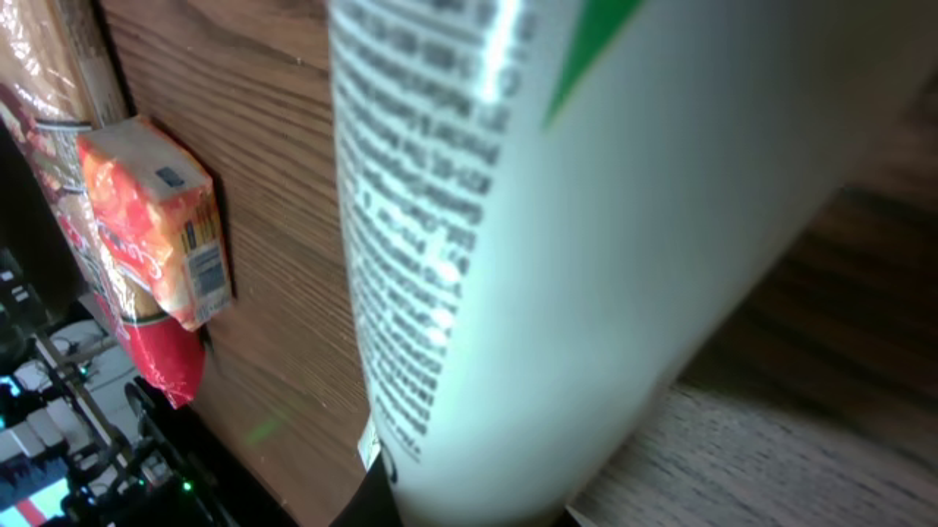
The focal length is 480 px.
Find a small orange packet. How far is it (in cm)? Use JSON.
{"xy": [151, 195], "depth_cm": 16.2}
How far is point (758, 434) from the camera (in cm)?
8.0
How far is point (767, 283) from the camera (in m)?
0.07
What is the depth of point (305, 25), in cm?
10.8
